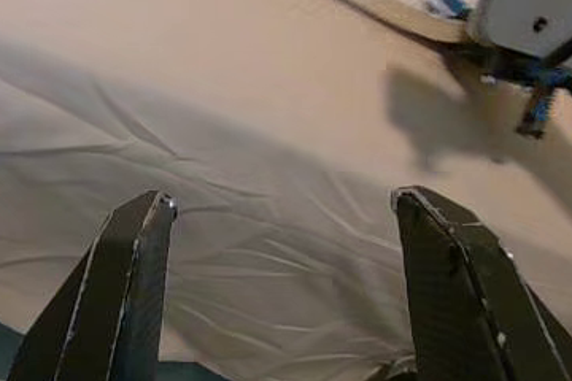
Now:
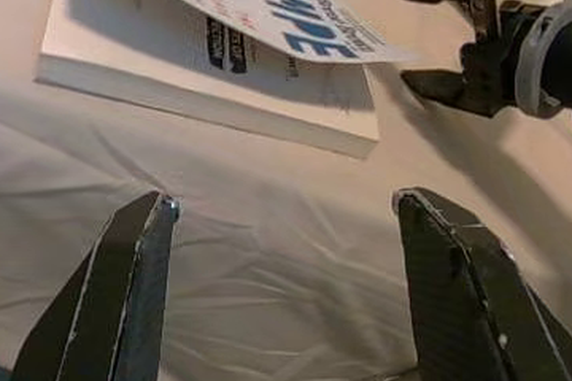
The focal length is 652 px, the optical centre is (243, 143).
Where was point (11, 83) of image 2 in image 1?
[6, 30]
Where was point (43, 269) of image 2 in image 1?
[42, 230]
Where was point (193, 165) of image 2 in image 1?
[203, 127]
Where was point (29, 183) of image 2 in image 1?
[25, 140]
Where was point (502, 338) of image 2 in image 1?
on the gripper
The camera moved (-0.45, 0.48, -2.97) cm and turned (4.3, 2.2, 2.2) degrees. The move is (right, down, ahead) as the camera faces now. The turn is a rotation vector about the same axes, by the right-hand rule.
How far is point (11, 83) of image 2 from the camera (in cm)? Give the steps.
Match in image 1: (6, 30)
Lens distortion: small
Without the rotation = (6, 30) rotated by (-4.3, -2.2, -2.2) degrees = (-24, 88)
Parallax in x = -24 - 11 = -35 px
Pixels from centre = -24 - 243 = -267 px
Depth = (focal length * move right - pixels from centre * move ahead) / parallax = (652 * (-0.45) - (-267) * (-2.97)) / (-35) = (-293.4 - 792.99) / (-35) = -1086.39 / (-35) = 31.0 cm
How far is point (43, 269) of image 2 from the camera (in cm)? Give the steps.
Match in image 1: (42, 230)
Lens distortion: small
Without the rotation = (42, 230) rotated by (-4.3, -2.2, -2.2) degrees = (16, 290)
Parallax in x = 16 - 43 = -27 px
Pixels from centre = 16 - 243 = -227 px
Depth = (focal length * move right - pixels from centre * move ahead) / parallax = (652 * (-0.45) - (-227) * (-2.97)) / (-27) = (-293.4 - 674.19) / (-27) = -967.59 / (-27) = 35.8 cm
